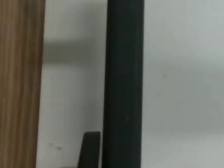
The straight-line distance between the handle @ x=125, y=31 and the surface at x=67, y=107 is 107 mm.
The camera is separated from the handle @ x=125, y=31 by 157 mm.
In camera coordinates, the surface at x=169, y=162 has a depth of 244 mm.
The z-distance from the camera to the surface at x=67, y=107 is 255 mm.
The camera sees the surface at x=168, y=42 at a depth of 252 mm.
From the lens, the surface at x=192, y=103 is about 246 mm away.
